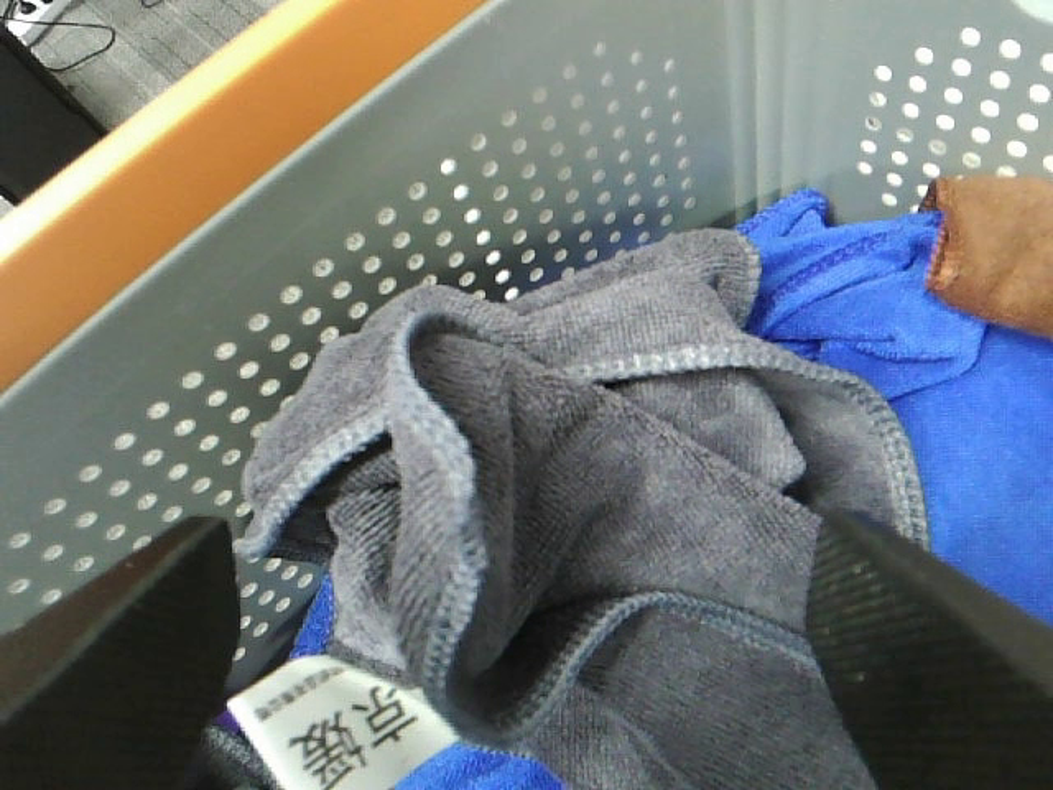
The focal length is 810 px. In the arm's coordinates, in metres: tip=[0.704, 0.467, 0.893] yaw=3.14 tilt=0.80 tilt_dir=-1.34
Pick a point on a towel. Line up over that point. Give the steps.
Towel: pixel (593, 496)
Spot straight below the gripper: (568, 604)
Error right in the image ≈ 0.006 m
Error up in the image ≈ 0.020 m
Image right, in the arm's axes = (cos(yaw), sin(yaw)) = (cos(3.14), sin(3.14)) = (-1.000, 0.002)
Image up, in the arm's axes = (-sin(yaw), cos(yaw)) = (-0.002, -1.000)
Move = error right × image right + error up × image up = 0.006 × (-1.000, 0.002) + 0.020 × (-0.002, -1.000) = (-0.006, -0.020) m
New position = tip + move = (0.704, 0.467) + (-0.006, -0.020) = (0.698, 0.447) m
Distance to move = √((-0.006)² + (-0.020)²) = 0.021 m
Already lined up (within 0.02 m)? 0.021 ≥ 0.02, so no
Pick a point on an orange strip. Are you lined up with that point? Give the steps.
Orange strip: pixel (216, 148)
Spot straight below the gripper: (568, 604)
Error right in the image ≈ -0.063 m
Error up in the image ≈ 0.085 m
Image right, in the arm's axes = (cos(yaw), sin(yaw)) = (cos(3.14), sin(3.14)) = (-1.000, 0.002)
Image up, in the arm's axes = (-sin(yaw), cos(yaw)) = (-0.002, -1.000)
Move = error right × image right + error up × image up = -0.063 × (-1.000, 0.002) + 0.085 × (-0.002, -1.000) = (0.063, -0.085) m
New position = tip + move = (0.704, 0.467) + (0.063, -0.085) = (0.767, 0.382) m
Distance to move = √(0.063² + (-0.085)²) = 0.106 m
Lined up (within 0.02 m)? 0.106 ≥ 0.02, so no
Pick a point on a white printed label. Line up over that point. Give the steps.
White printed label: pixel (338, 743)
Spot straight below the gripper: (568, 604)
Error right in the image ≈ -0.032 m
Error up in the image ≈ -0.023 m
Image right, in the arm's axes = (cos(yaw), sin(yaw)) = (cos(3.14), sin(3.14)) = (-1.000, 0.002)
Image up, in the arm's axes = (-sin(yaw), cos(yaw)) = (-0.002, -1.000)
Move = error right × image right + error up × image up = -0.032 × (-1.000, 0.002) + (-0.023) × (-0.002, -1.000) = (0.032, 0.023) m
New position = tip + move = (0.704, 0.467) + (0.032, 0.023) = (0.736, 0.490) m
Distance to move = √(0.032² + 0.023²) = 0.039 m
Already lined up (within 0.02 m)? 0.039 ≥ 0.02, so no
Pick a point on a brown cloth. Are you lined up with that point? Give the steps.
Brown cloth: pixel (996, 247)
Spot straight below the gripper: (568, 604)
Error right in the image ≈ 0.110 m
Error up in the image ≈ 0.095 m
Image right, in the arm's axes = (cos(yaw), sin(yaw)) = (cos(3.14), sin(3.14)) = (-1.000, 0.002)
Image up, in the arm's axes = (-sin(yaw), cos(yaw)) = (-0.002, -1.000)
Move = error right × image right + error up × image up = 0.110 × (-1.000, 0.002) + 0.095 × (-0.002, -1.000) = (-0.110, -0.095) m
New position = tip + move = (0.704, 0.467) + (-0.110, -0.095) = (0.594, 0.372) m
Distance to move = √((-0.110)² + (-0.095)²) = 0.145 m
Lined up (within 0.02 m)? 0.145 ≥ 0.02, so no
